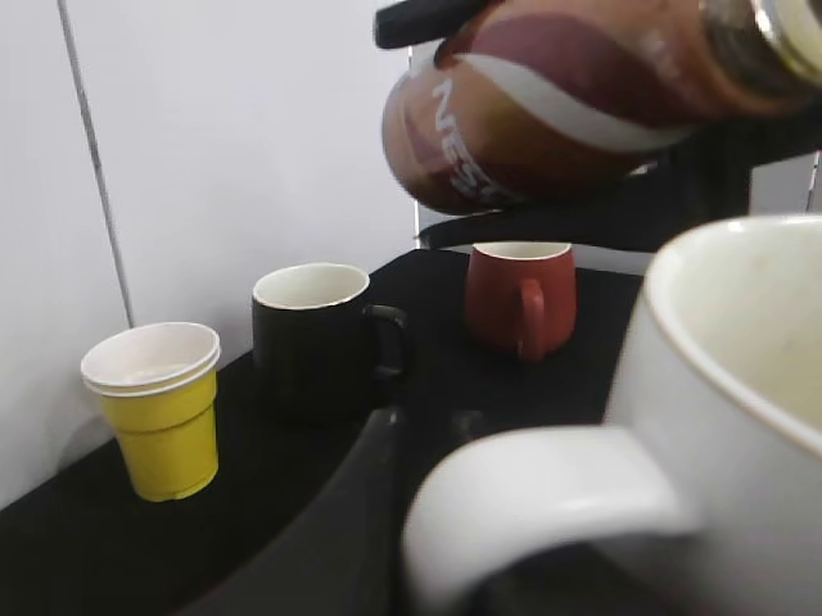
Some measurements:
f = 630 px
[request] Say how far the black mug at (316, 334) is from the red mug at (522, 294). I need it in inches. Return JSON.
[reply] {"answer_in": 6.5}
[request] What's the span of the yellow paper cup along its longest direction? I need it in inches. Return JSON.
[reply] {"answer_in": 4.1}
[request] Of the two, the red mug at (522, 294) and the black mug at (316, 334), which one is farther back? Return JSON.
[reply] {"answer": "red mug"}
